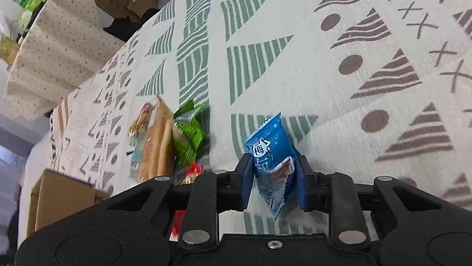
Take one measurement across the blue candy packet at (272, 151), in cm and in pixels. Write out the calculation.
Physical size ≈ 4.5 cm
Opposite edges: (264, 122), (287, 200)
Apparent size = √((287 - 264)² + (200 - 122)²) = 81 px
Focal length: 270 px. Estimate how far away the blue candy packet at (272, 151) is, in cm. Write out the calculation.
Distance = focal length · physical size / apparent size = 270 · 4.5 / 81 = 15.0 cm
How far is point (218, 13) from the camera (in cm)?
32.3
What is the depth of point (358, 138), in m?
0.157
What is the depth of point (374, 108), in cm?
15.9
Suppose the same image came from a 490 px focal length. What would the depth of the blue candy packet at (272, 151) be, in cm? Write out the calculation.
Distance = focal length · physical size / apparent size = 490 · 4.5 / 81 = 27.2 cm
